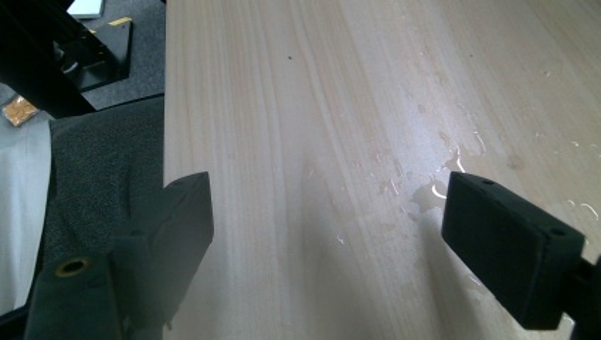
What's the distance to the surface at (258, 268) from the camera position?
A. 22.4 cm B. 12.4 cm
B.
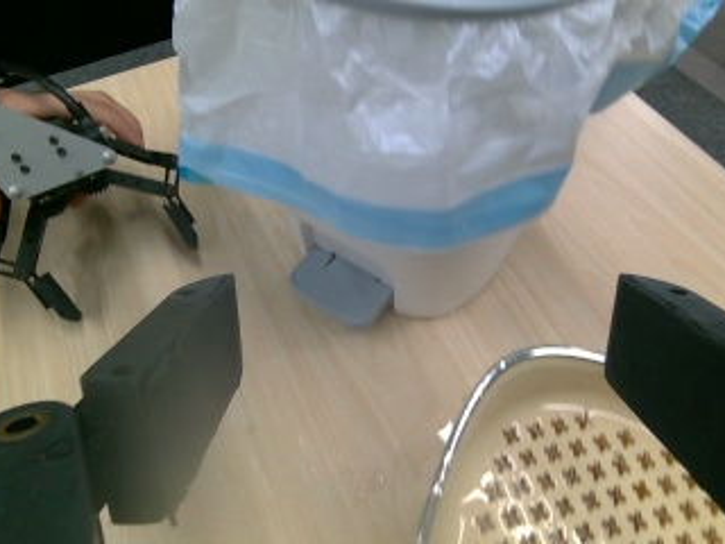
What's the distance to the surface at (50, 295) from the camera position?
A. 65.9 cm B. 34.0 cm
B.
